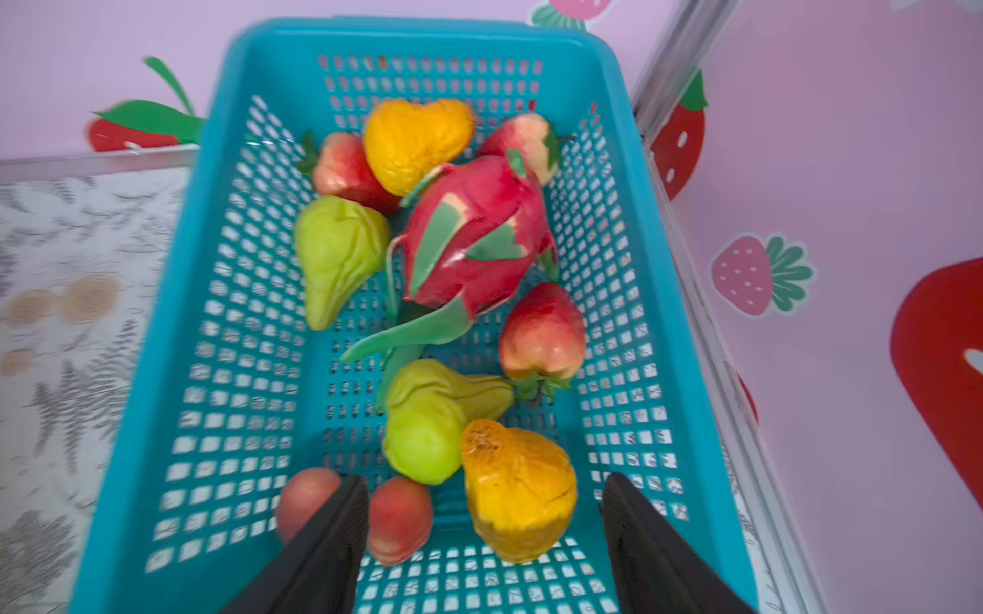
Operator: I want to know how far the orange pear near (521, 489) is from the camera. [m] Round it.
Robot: 0.17m.
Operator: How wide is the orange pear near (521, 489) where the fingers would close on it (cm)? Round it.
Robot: 6cm.
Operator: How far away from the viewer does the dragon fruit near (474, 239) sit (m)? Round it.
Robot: 0.20m.
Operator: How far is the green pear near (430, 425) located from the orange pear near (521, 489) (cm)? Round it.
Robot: 6cm.
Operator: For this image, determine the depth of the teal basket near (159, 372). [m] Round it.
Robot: 0.15m.
